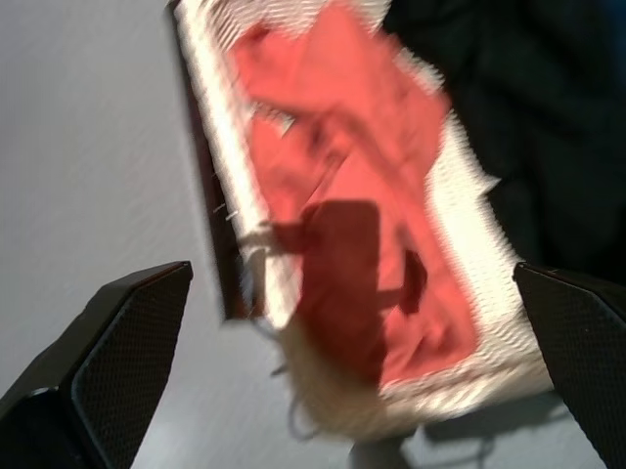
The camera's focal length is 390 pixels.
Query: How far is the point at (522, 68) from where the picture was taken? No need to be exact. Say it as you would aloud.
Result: twenty-seven centimetres
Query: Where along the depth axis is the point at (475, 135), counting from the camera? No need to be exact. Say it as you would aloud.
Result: thirty-one centimetres
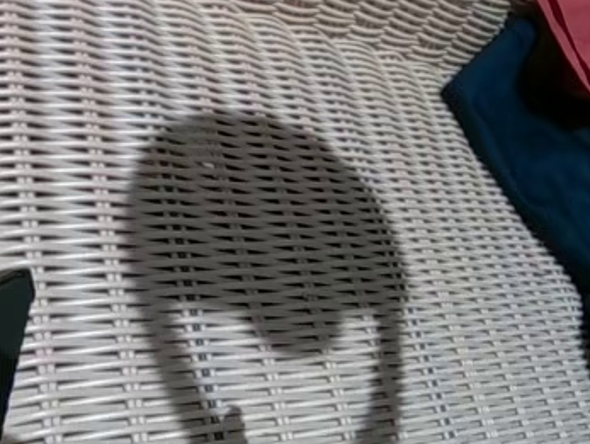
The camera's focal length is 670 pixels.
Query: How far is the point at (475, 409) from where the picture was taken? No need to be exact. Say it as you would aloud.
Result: twenty-eight centimetres
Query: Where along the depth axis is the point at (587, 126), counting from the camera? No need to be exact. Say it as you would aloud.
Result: forty centimetres
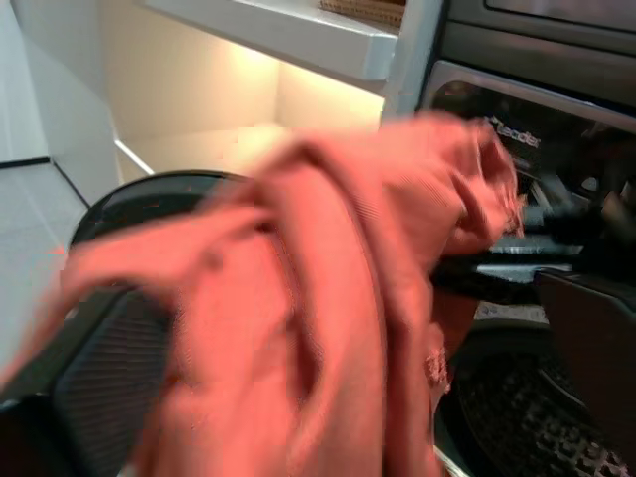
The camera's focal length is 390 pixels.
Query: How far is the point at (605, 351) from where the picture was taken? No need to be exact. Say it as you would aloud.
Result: eight centimetres
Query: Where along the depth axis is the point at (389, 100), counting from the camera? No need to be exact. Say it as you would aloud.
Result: thirty-seven centimetres
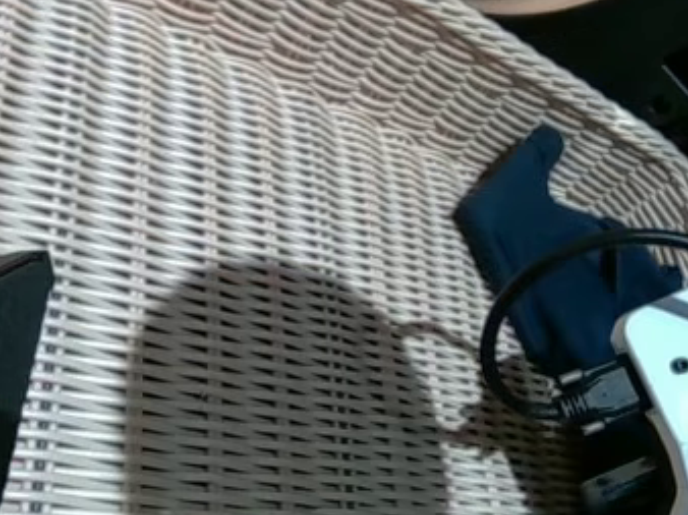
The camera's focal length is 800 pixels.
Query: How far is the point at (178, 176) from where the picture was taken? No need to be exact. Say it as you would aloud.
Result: twenty-seven centimetres
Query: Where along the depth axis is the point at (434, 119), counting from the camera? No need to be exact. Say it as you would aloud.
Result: thirty-seven centimetres
